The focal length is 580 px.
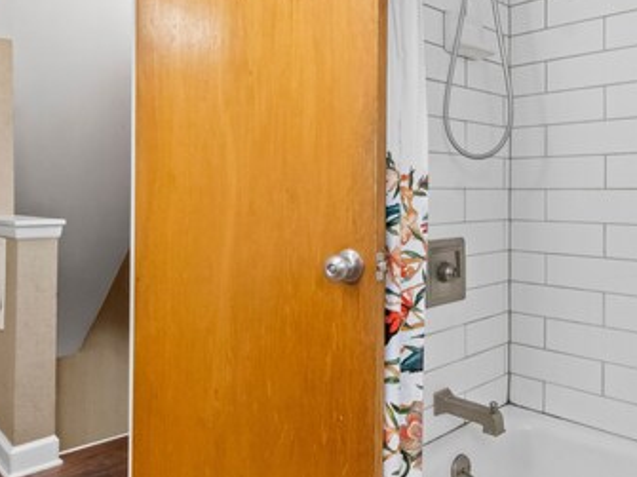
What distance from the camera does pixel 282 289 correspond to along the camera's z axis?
1163 mm

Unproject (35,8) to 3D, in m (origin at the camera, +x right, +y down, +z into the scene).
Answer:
(-1.21, -1.02, 2.77)

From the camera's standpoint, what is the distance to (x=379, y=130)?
3.23 ft

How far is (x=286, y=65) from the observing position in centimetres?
112

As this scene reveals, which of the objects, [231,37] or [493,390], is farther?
[493,390]

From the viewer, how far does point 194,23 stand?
1.33m

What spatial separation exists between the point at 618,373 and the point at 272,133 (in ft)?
3.57

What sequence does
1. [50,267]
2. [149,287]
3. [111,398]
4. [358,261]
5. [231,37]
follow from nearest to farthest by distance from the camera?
[358,261] → [231,37] → [149,287] → [50,267] → [111,398]

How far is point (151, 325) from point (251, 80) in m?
0.66

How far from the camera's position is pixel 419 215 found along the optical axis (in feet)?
3.44

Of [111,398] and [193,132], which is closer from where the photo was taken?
[193,132]

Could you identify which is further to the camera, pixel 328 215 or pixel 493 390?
pixel 493 390

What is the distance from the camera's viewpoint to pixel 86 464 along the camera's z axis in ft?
9.68

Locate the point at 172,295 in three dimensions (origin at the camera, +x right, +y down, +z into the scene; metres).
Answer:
(-0.32, 0.13, 1.44)

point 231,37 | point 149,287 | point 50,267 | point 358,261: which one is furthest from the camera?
point 50,267

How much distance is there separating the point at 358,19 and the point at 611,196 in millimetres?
878

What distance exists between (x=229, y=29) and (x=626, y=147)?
1.01m

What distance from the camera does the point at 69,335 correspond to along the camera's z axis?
356 cm

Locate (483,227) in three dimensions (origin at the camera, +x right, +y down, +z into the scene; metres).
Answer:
(0.47, -0.03, 1.61)

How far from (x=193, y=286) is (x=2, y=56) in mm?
2173

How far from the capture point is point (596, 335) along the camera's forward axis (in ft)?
4.93

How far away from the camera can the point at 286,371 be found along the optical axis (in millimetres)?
1161

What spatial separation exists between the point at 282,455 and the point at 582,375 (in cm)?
87
